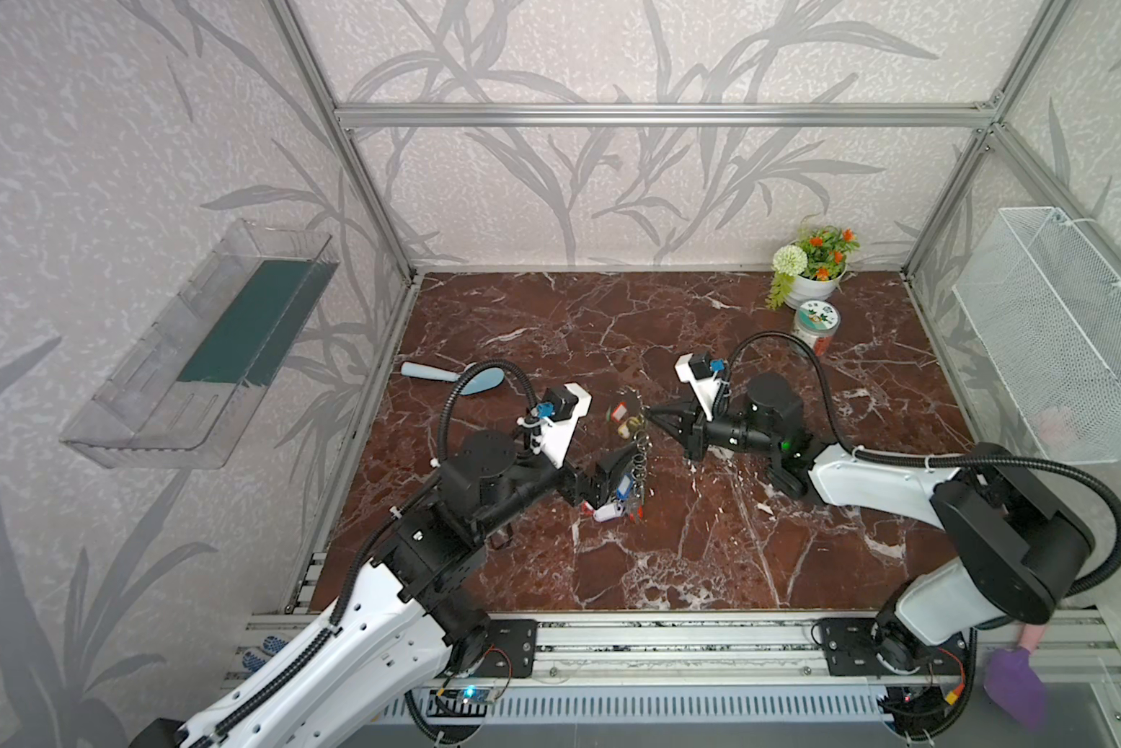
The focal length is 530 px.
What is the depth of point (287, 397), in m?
0.868
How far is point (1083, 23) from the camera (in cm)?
80.8
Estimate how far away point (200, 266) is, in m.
0.692
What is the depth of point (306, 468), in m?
0.919
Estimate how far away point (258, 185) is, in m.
0.805
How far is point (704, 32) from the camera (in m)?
0.886
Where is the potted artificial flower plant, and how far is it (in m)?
(810, 267), 1.066 m
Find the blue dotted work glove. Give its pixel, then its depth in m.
(272, 645), 0.754 m
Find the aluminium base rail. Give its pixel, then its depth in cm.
(609, 667), 74.1 cm
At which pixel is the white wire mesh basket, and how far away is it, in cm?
(1081, 387), 78.9 cm
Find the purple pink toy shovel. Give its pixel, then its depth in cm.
(1010, 681), 71.8 cm
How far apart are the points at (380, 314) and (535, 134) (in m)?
0.539
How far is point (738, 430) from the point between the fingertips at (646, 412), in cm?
14.5
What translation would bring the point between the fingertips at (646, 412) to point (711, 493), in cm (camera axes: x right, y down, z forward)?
11.4, 15.6, 10.1
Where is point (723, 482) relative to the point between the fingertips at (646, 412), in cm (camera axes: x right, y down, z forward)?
13.5, 14.2, 11.0
